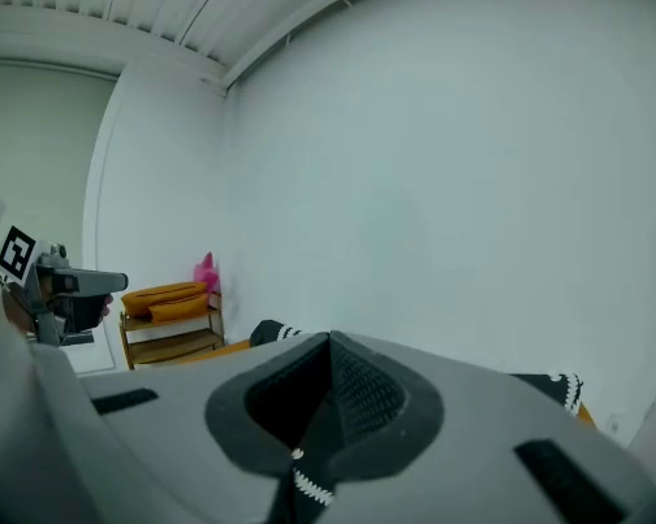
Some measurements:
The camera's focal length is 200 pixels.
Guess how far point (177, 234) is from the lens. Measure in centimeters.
130 centimeters, roughly.
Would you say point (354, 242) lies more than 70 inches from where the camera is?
No
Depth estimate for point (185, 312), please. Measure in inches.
Around 43 inches.
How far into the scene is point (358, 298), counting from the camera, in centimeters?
About 85 centimeters from the camera.
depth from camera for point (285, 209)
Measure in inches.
43 inches or so.
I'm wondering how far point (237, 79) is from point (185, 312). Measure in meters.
I get 2.11 meters.
